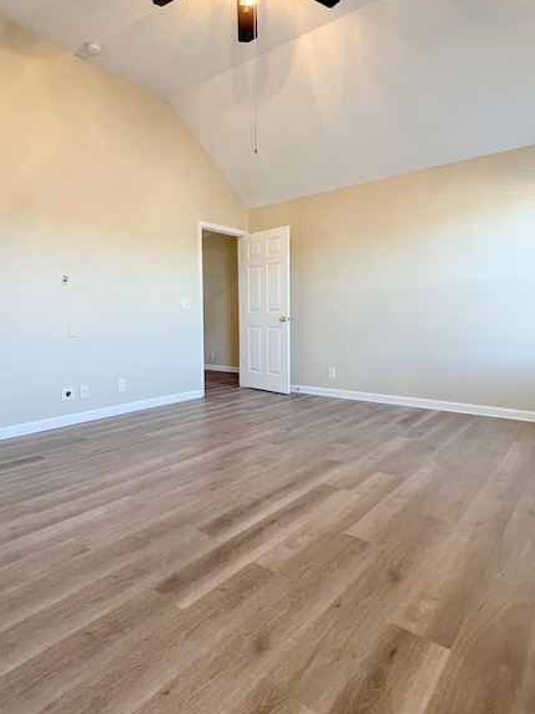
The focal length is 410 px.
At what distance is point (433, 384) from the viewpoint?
177 inches

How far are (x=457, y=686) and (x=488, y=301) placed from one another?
145 inches

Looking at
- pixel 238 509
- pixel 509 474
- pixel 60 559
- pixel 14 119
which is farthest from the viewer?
pixel 14 119

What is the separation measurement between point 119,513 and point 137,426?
170 centimetres

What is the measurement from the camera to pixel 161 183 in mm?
4448

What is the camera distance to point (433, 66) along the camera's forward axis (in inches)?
133

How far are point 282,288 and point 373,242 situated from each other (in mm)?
1212

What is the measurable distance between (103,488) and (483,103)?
4.31m

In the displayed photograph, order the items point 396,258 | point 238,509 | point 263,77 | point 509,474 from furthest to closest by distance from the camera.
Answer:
point 396,258 > point 263,77 > point 509,474 > point 238,509

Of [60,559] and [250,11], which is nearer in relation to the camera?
[60,559]

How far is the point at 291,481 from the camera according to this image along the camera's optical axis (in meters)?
2.54

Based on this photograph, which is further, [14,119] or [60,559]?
[14,119]

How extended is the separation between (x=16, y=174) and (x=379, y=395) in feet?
14.0

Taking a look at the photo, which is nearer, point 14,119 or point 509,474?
point 509,474

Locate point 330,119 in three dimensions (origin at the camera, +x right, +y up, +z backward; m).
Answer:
(0.64, 2.46, -4.14)

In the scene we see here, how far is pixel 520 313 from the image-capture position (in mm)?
4009

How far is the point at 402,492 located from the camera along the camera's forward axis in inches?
94.9

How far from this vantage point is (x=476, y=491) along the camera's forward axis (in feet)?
8.04

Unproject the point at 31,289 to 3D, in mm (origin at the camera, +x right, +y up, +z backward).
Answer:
(-2087, 601, -3422)

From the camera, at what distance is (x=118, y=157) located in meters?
3.98

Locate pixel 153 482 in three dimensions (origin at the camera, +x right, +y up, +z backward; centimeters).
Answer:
(-71, -75, -249)

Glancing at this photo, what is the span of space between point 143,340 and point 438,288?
126 inches

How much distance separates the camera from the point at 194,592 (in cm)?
152
